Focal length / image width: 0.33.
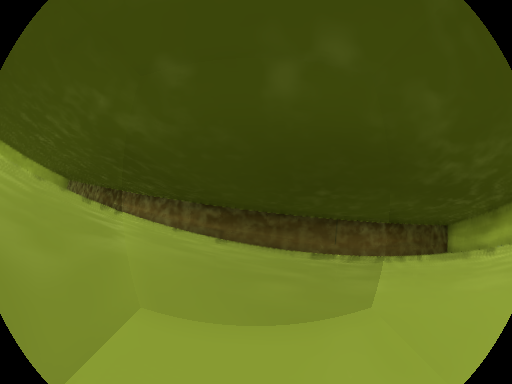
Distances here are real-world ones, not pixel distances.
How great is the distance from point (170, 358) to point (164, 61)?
176mm

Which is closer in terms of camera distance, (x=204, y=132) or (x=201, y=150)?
(x=204, y=132)

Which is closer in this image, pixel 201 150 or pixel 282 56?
pixel 282 56

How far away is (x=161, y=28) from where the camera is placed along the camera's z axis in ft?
0.231

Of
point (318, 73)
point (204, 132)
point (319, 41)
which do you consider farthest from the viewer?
point (204, 132)

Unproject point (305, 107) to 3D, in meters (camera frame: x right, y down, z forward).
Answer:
(0.047, -0.080, 0.143)

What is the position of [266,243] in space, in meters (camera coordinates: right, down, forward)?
(0.040, 0.196, 0.630)

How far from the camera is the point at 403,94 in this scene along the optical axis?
89 millimetres

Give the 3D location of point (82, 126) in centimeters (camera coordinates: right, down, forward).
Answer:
(-34.8, -13.1, 19.5)

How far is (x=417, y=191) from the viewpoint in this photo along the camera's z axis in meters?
0.242

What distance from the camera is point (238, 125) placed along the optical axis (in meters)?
0.188

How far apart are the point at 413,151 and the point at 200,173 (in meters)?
0.393

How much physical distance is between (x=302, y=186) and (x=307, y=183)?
21 millimetres

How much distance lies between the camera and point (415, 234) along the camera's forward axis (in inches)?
19.29

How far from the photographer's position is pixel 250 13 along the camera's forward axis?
65 mm

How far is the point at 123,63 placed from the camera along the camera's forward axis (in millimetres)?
95

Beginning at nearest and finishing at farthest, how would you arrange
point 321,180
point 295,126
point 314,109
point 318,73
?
point 318,73
point 314,109
point 295,126
point 321,180

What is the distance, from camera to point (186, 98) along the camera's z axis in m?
0.150

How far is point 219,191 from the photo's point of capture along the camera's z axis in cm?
49.0

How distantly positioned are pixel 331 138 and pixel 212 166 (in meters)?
0.222

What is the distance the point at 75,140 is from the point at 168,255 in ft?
1.630

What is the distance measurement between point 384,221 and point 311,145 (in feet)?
1.894

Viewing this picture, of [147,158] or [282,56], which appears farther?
[147,158]
